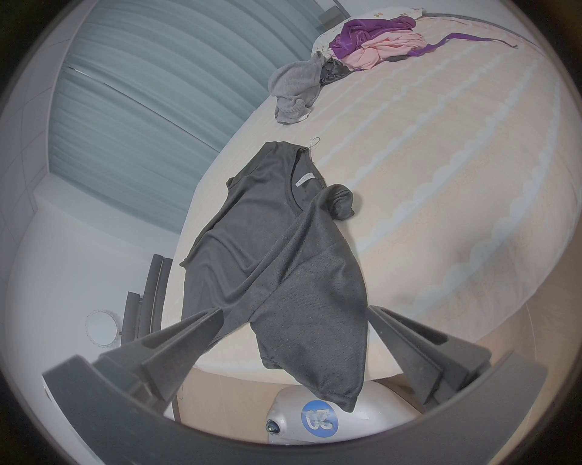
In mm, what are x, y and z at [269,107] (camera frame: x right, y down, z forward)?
(-109, -658, 692)

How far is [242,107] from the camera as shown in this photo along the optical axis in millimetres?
1181

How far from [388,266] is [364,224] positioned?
51mm

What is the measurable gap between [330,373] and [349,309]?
67 millimetres

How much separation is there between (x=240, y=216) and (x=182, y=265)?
0.414 meters

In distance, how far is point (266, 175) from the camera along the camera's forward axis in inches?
13.41

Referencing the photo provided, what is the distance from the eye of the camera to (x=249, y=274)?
25.3cm

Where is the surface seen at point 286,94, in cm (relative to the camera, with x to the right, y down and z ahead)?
(-1.0, -36.1, 32.8)

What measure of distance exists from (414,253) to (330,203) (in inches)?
3.98

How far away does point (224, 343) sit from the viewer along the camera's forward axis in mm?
236

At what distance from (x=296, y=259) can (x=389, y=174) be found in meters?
0.151

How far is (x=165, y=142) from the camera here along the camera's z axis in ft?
4.007

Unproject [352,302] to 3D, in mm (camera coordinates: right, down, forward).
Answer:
(56, 64, 131)

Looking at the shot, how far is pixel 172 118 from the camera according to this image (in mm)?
1066

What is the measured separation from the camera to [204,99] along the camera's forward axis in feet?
3.407

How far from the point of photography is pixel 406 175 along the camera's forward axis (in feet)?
0.461

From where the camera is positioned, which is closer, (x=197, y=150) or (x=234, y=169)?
(x=234, y=169)

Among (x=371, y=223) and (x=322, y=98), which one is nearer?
(x=371, y=223)

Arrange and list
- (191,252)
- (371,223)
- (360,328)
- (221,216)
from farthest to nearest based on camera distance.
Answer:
(191,252), (221,216), (371,223), (360,328)

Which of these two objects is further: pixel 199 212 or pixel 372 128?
pixel 199 212

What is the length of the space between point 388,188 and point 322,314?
5.87 inches

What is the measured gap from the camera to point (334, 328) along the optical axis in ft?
0.429

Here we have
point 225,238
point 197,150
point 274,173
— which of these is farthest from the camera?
point 197,150
